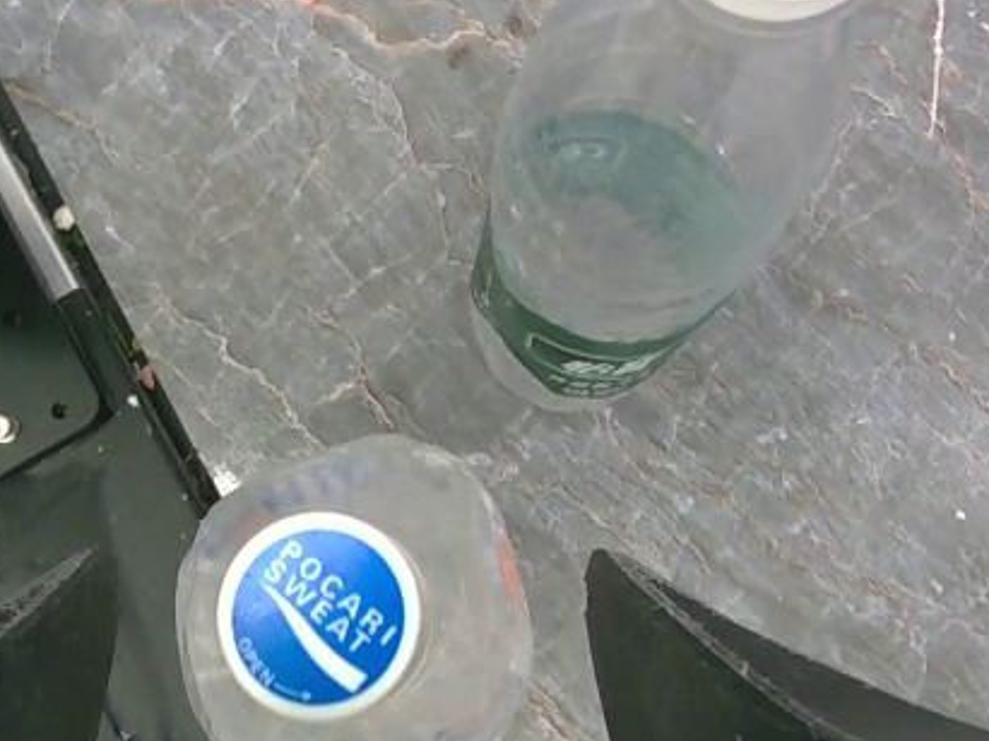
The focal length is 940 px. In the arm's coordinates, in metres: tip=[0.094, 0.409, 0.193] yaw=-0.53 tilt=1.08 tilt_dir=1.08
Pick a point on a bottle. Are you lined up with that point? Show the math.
Bottle: at (682, 95)
Spot straight below the gripper: (351, 576)
Error right in the image ≈ 0.055 m
Error up in the image ≈ 0.076 m
Image right, in the arm's axes = (cos(yaw), sin(yaw)) = (cos(-0.53), sin(-0.53)) = (0.863, -0.506)
Image up, in the arm's axes = (-sin(yaw), cos(yaw)) = (0.506, 0.863)
Move = error right × image right + error up × image up = 0.055 × (0.863, -0.506) + 0.076 × (0.506, 0.863) = (0.086, 0.038) m
Goal = tip + move = (0.094, 0.409) + (0.086, 0.038) = (0.180, 0.447) m
Length of the move = √(0.086² + 0.038²) = 0.094 m
Lined up (within 0.02 m)? 0.094 ≥ 0.02, so no
